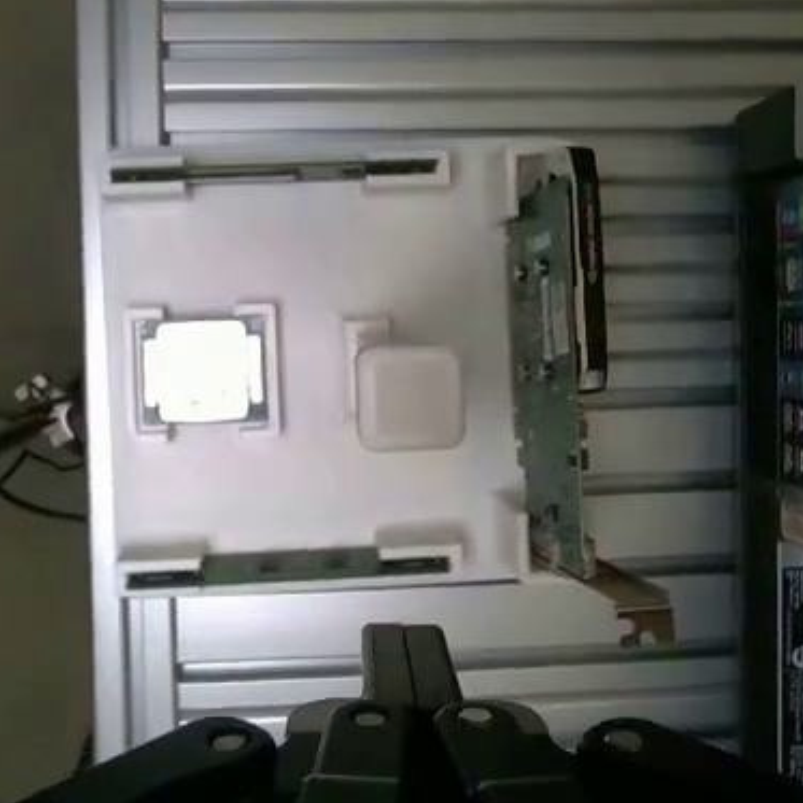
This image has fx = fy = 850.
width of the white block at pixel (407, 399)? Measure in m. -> Something like 0.029 metres.
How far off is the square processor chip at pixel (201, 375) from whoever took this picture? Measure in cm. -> The camera is 35.9 centimetres from the square processor chip at pixel (201, 375).
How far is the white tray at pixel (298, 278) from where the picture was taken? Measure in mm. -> I'd say 372 millimetres.
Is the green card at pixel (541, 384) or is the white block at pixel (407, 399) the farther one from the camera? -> The green card lies farther out.
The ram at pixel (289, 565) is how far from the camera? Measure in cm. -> Estimated at 36.2 centimetres.
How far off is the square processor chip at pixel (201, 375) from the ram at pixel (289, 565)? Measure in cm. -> Roughly 8.9 centimetres in a straight line.
